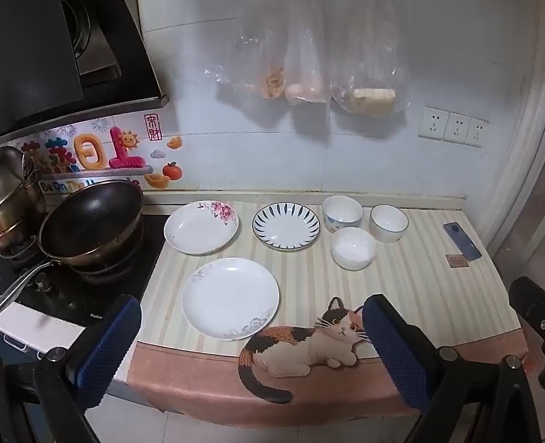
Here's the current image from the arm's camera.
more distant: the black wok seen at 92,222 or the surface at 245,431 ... The surface at 245,431
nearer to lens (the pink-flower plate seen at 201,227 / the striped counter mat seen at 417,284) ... The striped counter mat
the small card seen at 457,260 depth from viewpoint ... 0.65 meters
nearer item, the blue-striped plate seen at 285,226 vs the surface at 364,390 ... The surface at 364,390
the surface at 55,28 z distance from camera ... 0.27 meters
